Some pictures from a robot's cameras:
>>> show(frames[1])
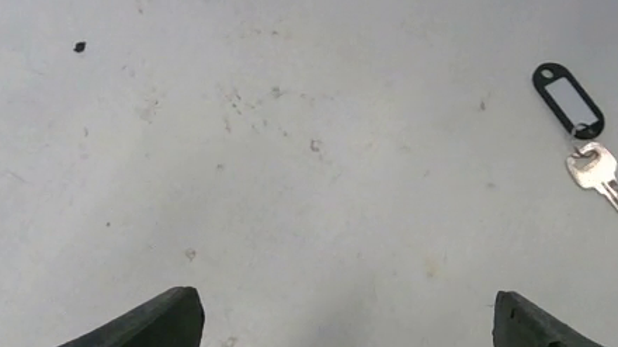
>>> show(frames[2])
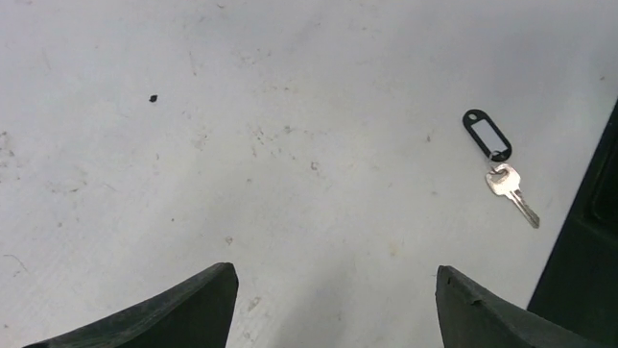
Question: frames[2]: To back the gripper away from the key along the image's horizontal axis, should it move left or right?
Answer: left

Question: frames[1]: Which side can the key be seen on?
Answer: right

